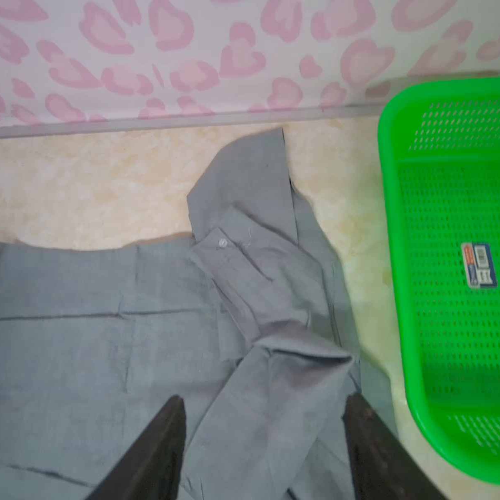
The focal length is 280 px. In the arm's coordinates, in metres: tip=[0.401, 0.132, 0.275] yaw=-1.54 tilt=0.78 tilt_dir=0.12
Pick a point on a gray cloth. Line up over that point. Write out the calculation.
Gray cloth: at (41, 348)
Going straight down, the gripper lands at: (279, 365)
Gap right in the picture ≈ -0.319 m
Gap up in the picture ≈ 0.021 m
Picture right, in the arm's axes = (cos(yaw), sin(yaw)) = (cos(-1.54), sin(-1.54)) = (0.031, -1.000)
Picture up, in the arm's axes = (-sin(yaw), cos(yaw)) = (1.000, 0.031)
Move = gap right × picture right + gap up × picture up = -0.319 × (0.031, -1.000) + 0.021 × (1.000, 0.031) = (0.011, 0.320) m
Goal = tip + move = (0.401, 0.132) + (0.011, 0.320) = (0.412, 0.452) m
Length of the move = √(0.011² + 0.320²) = 0.320 m
Lined up before moving (within 0.02 m)? 0.320 ≥ 0.02, so no
